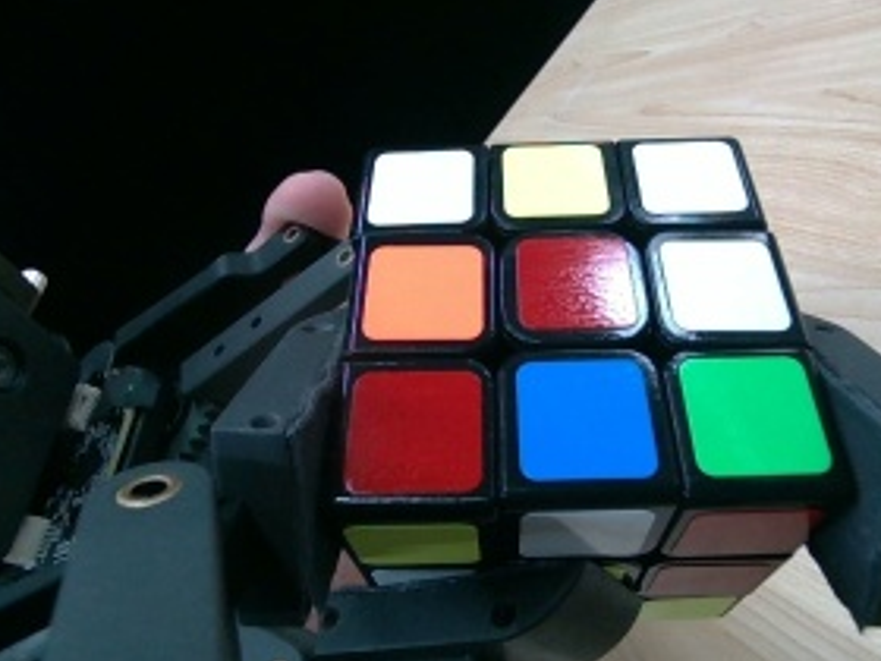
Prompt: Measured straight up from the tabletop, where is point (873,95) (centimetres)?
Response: Around 0.0 cm

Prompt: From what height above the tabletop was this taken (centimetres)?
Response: Around 18.9 cm

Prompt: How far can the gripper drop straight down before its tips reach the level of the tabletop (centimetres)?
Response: Around 12.2 cm

